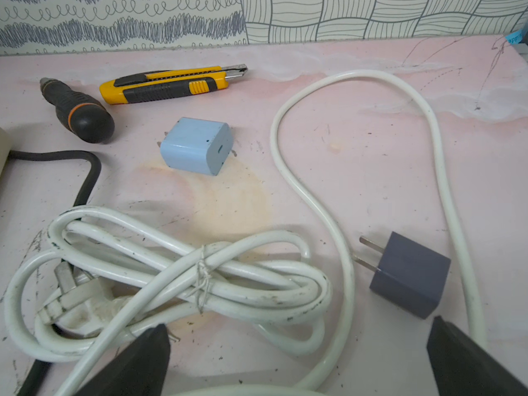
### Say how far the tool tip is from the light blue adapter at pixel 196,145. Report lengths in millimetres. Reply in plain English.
Straight-line range from the fingertips to the light blue adapter at pixel 196,145: 167 mm.

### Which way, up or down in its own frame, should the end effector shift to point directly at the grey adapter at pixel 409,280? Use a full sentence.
In the gripper's own frame, pointing straight at the grey adapter at pixel 409,280 requires the gripper to move down.

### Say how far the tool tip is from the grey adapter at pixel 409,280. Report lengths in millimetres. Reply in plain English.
Straight-line range from the fingertips to the grey adapter at pixel 409,280: 79 mm.

